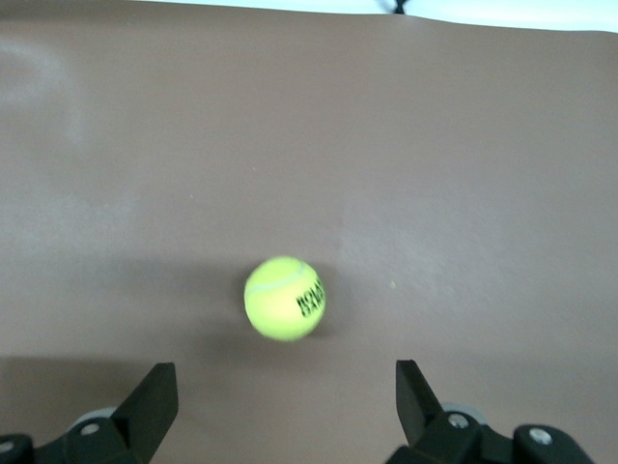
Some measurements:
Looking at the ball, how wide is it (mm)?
65
